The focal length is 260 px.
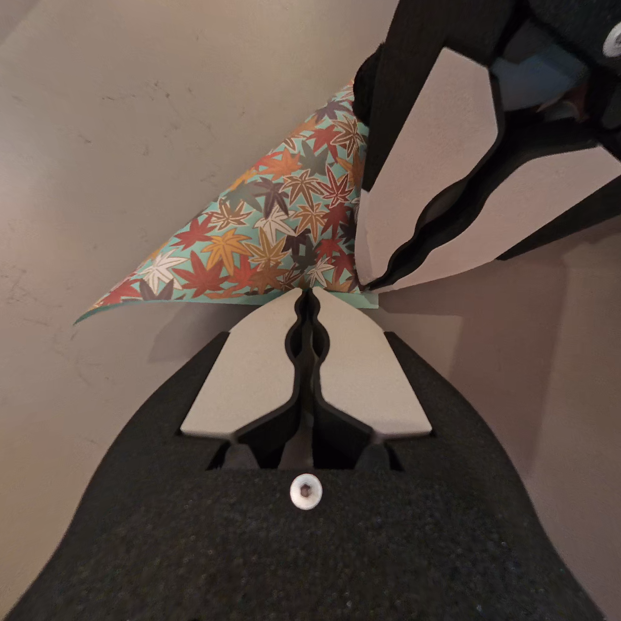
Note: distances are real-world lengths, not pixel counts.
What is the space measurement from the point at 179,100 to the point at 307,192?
0.406 feet

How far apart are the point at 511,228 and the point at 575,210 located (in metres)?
0.02

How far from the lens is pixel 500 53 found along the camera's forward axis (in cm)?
6.6

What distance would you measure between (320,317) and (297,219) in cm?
4.6

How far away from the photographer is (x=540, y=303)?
0.14 m

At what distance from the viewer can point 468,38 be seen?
0.06m

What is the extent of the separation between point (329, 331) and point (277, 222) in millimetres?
53

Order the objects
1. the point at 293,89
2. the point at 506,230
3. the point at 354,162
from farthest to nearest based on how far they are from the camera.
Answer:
the point at 293,89
the point at 354,162
the point at 506,230

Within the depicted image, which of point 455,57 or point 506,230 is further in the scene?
point 506,230

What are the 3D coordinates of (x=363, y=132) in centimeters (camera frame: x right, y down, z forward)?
(2.4, -8.2, 12.0)

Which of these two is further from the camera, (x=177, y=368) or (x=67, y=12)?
(x=67, y=12)

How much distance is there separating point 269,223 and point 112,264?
0.346 feet

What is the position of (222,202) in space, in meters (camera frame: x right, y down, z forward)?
(-0.037, -0.045, 0.108)

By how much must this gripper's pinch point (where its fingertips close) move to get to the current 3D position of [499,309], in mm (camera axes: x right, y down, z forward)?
(106, 9, 2)

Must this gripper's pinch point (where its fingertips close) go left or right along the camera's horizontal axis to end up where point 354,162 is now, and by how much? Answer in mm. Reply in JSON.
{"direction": "right", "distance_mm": 22}

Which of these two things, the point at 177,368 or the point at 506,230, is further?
the point at 177,368

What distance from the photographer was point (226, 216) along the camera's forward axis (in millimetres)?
106

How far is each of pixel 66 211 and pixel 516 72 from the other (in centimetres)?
22.0

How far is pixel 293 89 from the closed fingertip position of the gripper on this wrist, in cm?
13.2

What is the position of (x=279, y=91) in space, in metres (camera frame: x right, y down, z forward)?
(-0.020, -0.138, 0.164)

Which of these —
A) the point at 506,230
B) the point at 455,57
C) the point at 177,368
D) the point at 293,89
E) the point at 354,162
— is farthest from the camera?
the point at 293,89

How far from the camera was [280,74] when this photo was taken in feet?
0.55

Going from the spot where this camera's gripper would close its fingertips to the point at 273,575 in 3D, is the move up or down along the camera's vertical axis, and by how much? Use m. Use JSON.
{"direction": "down", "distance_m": 0.050}

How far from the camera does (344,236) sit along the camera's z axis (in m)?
0.13

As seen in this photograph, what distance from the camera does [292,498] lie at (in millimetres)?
49

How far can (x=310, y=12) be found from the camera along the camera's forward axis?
0.563 ft

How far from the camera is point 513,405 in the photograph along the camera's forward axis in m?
0.14
